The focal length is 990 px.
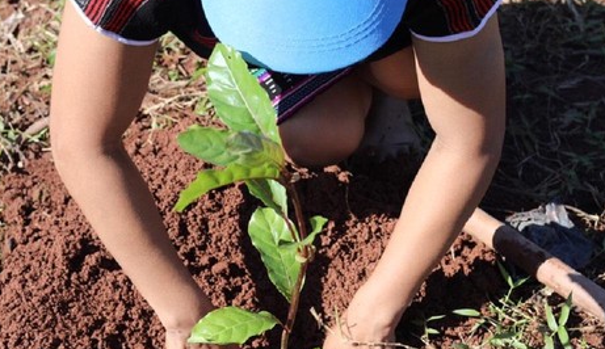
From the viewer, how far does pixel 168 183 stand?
230 cm

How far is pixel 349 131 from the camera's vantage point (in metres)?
2.27

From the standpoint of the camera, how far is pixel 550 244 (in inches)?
88.1

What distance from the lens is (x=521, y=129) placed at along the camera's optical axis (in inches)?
101

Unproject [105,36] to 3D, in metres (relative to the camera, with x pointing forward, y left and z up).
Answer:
(1.75, 0.35, 0.24)

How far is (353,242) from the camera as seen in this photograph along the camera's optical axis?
2.22m

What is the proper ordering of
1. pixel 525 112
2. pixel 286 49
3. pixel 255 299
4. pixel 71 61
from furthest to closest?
pixel 525 112 > pixel 255 299 > pixel 71 61 > pixel 286 49

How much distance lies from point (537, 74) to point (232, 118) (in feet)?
4.79

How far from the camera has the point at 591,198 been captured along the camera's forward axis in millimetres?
2430

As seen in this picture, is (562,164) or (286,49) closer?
(286,49)

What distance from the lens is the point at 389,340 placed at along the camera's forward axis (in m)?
1.98

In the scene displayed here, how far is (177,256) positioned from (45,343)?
34 centimetres

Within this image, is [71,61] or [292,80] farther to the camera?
[292,80]

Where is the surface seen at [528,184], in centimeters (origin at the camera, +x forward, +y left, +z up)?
(247, -55, -2)

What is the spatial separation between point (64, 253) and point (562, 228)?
1116 mm

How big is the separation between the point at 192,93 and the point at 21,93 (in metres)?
0.47

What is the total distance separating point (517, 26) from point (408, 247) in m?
1.17

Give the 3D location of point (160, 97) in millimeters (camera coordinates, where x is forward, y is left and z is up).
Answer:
(2622, 375, 203)

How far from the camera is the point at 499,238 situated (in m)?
2.17

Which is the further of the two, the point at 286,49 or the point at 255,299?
the point at 255,299

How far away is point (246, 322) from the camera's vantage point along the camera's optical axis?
1637mm

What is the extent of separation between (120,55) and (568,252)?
110 centimetres

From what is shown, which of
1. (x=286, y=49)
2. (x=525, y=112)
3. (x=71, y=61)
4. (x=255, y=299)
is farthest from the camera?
(x=525, y=112)
